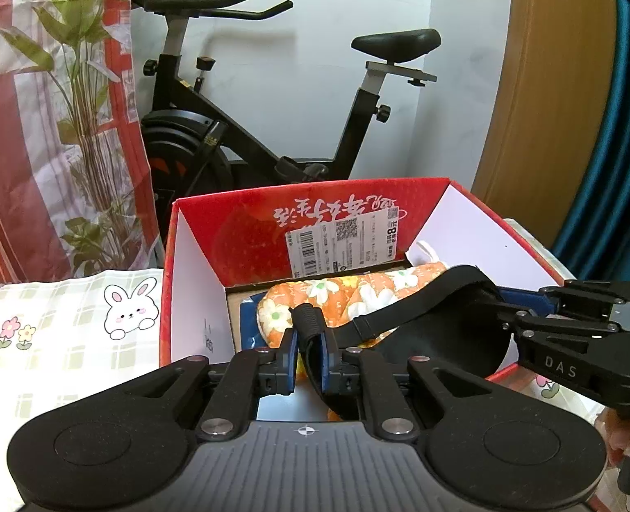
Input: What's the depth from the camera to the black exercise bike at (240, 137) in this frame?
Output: 33.5 inches or so.
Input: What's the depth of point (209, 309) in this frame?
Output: 9.8 inches or so.
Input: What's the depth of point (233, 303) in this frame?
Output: 12.7 inches or so.
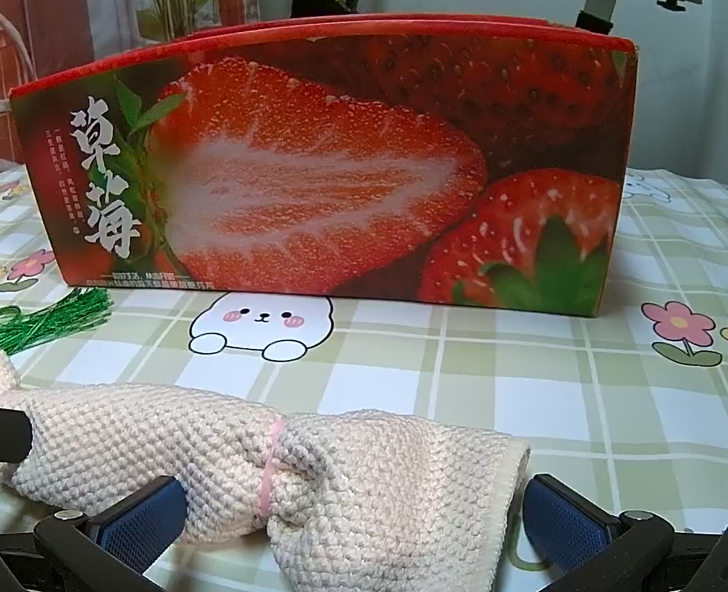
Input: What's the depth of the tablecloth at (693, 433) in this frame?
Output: 6.5 inches or so.
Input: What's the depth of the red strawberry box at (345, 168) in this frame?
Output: 8.6 inches or so.
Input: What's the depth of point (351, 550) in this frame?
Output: 4.5 inches or so.
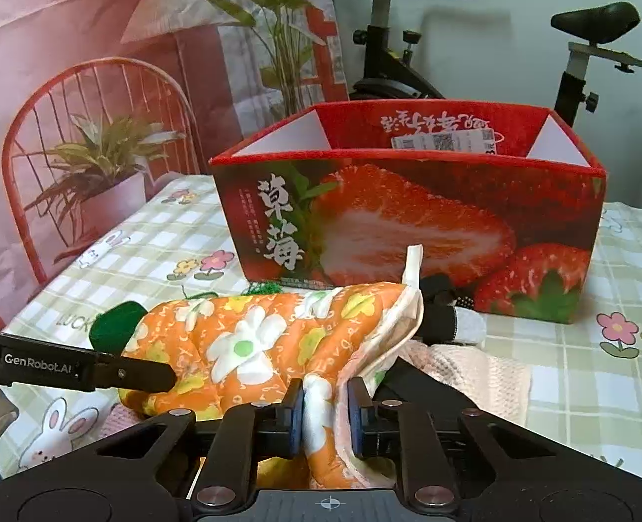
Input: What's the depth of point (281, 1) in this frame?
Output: 30.4 inches or so.
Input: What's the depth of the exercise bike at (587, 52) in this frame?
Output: 24.2 inches or so.
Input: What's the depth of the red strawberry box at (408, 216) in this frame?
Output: 10.2 inches or so.
